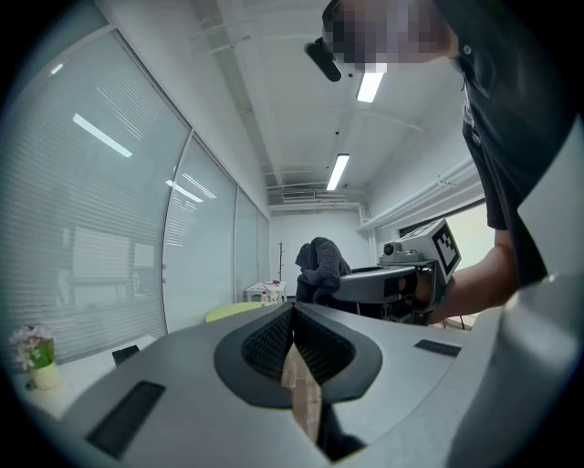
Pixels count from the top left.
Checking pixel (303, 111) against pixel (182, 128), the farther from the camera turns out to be pixel (303, 111).
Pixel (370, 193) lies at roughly 3.36 metres from the camera.
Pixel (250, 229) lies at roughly 2.39 metres from the camera.
